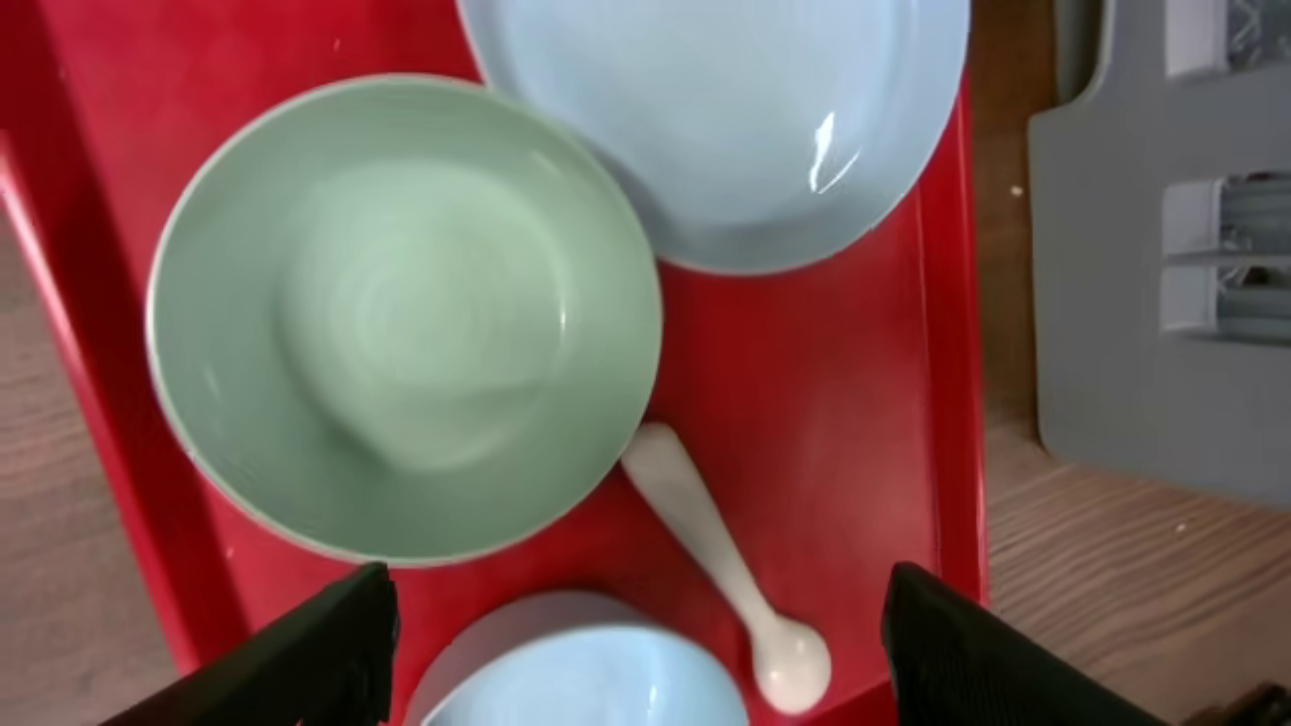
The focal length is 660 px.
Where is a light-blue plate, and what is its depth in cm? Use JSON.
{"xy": [717, 101], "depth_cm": 22.6}
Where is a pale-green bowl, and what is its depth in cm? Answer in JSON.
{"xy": [406, 311], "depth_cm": 20.0}
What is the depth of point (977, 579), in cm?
29.5
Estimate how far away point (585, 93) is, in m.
0.209
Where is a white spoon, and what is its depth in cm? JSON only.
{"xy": [707, 545], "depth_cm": 24.4}
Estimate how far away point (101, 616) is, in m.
0.185
